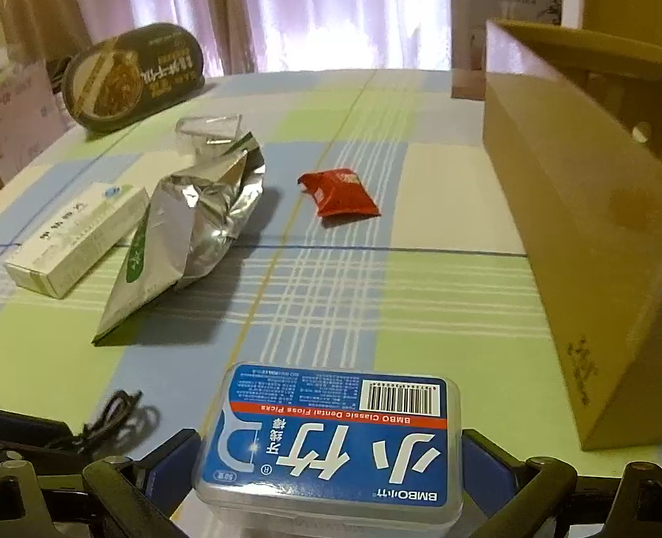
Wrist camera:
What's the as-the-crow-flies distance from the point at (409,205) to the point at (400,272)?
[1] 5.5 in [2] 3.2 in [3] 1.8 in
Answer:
[2] 3.2 in
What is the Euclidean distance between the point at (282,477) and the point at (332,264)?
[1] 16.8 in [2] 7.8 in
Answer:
[2] 7.8 in
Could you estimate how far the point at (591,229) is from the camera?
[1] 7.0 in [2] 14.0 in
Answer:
[1] 7.0 in
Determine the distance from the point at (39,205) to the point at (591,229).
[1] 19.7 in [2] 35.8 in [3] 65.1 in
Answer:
[1] 19.7 in
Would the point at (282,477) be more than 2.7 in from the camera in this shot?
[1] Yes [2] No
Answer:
[1] Yes
